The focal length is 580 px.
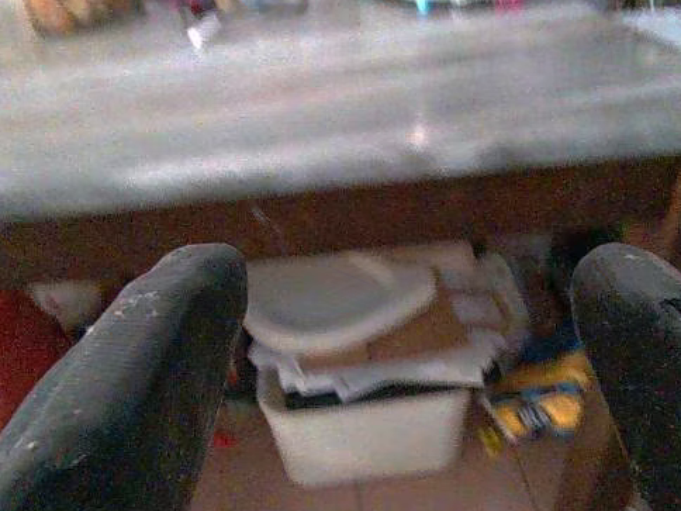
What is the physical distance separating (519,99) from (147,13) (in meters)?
0.508

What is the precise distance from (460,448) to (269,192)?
745 millimetres

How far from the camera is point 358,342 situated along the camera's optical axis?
32.74 inches

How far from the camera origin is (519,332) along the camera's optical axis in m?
0.867

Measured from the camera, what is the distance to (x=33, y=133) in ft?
1.366

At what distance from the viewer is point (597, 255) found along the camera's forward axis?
0.096 metres

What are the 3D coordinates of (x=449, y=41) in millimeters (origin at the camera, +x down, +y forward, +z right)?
(-203, 533, 103)

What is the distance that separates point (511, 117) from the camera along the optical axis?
0.372 m

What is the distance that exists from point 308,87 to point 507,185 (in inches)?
6.85

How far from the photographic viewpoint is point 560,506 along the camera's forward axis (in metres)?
0.758

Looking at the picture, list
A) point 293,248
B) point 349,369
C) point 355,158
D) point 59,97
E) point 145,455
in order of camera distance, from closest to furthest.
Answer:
point 145,455 < point 355,158 < point 293,248 < point 59,97 < point 349,369

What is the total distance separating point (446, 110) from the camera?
38.9cm

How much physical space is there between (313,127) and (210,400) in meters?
0.316

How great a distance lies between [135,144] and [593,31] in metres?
0.427

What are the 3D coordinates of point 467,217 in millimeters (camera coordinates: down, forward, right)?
(-27, 394, 89)

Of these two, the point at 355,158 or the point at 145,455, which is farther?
the point at 355,158

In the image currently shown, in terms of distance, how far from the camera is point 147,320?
0.071m

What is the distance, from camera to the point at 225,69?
0.500 metres

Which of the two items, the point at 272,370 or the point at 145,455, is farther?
the point at 272,370

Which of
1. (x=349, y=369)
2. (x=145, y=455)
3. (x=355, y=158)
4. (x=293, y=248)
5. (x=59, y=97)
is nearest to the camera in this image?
(x=145, y=455)

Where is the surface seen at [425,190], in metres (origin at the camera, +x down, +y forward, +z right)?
(-0.043, 0.376, 0.056)

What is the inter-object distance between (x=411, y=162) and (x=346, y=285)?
1.854ft

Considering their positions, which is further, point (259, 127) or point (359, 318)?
point (359, 318)
